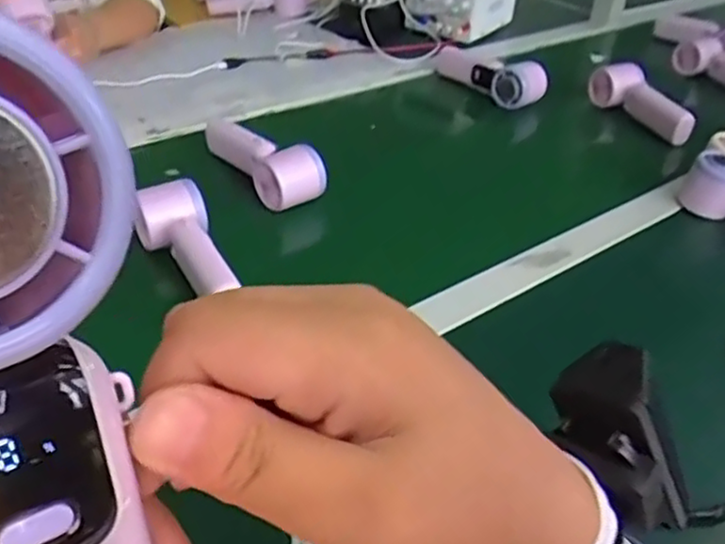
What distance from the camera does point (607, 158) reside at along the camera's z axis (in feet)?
3.447

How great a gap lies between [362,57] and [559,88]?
44.3 centimetres

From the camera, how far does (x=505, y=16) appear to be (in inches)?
50.35

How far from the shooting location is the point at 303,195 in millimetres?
693

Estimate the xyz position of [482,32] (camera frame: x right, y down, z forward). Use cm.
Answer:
(21.6, -43.0, 125.1)

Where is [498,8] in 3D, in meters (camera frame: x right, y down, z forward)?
(0.243, -0.471, 1.244)

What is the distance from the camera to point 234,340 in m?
0.152

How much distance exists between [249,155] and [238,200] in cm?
5.0

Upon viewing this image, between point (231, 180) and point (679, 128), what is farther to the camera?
point (679, 128)

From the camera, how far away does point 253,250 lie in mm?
751

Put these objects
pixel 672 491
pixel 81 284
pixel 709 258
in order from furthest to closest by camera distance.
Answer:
pixel 709 258, pixel 672 491, pixel 81 284

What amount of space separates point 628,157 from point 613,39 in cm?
49.5

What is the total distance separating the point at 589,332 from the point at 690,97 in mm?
725

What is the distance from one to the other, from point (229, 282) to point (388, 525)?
429mm

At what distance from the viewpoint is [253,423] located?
0.488 feet

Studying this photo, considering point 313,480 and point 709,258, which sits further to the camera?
point 709,258

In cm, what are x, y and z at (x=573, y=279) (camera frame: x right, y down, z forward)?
(20.5, 0.7, 67.6)

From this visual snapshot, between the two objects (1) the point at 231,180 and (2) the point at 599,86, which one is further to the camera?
(2) the point at 599,86

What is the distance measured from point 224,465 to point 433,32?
114.1 cm

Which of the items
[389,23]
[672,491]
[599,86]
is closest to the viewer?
[672,491]

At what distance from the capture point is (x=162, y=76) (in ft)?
3.055

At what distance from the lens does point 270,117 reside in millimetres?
919

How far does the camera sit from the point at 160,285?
25.08 inches
